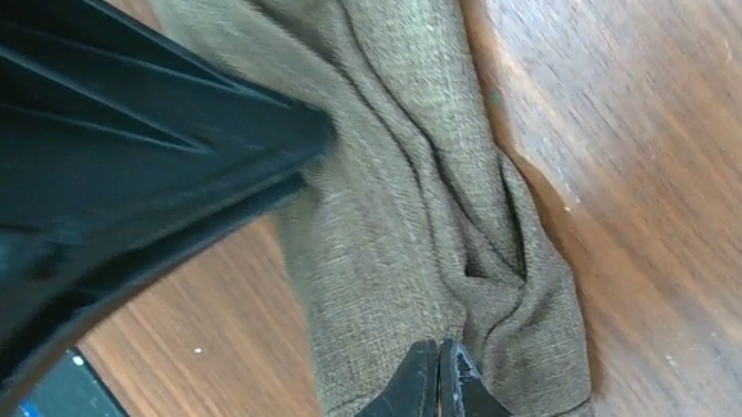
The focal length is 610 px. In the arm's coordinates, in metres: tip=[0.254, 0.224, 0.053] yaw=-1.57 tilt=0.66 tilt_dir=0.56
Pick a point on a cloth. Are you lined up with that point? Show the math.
Cloth: pixel (414, 241)
Spot straight below the gripper: (472, 321)
Offset right in the image ≈ -0.018 m
Offset up in the image ≈ 0.022 m
Image right, in the arm's axes = (cos(yaw), sin(yaw)) = (cos(-1.57), sin(-1.57)) = (0.001, -1.000)
Image up, in the arm's axes = (-sin(yaw), cos(yaw)) = (1.000, 0.001)
Move = offset right × image right + offset up × image up = -0.018 × (0.001, -1.000) + 0.022 × (1.000, 0.001) = (0.022, 0.018) m
New position = tip + move = (0.254, 0.224) + (0.022, 0.018) = (0.276, 0.242) m
Distance to move = √(0.022² + 0.018²) = 0.028 m
Lined up (within 0.02 m)? 0.028 ≥ 0.02, so no
